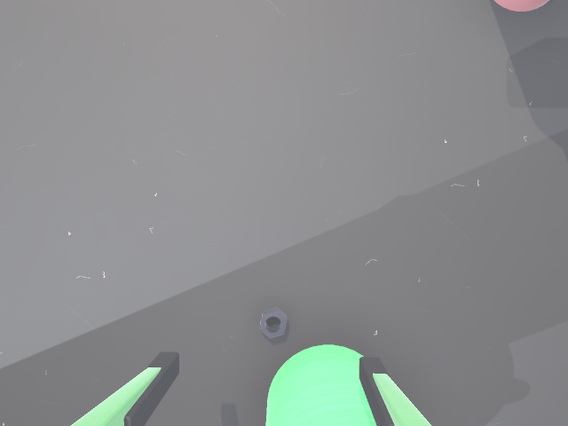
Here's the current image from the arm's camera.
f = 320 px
**the depth at the nut near (273, 330)? Answer in millimeters.**
203 mm

**From the camera's point of view, is the spot at pixel (98, 133) more than 80 mm away?**
Yes

**Looking at this photo, what's the depth of the spot at pixel (216, 191)? Answer in millimeters.**
205 mm

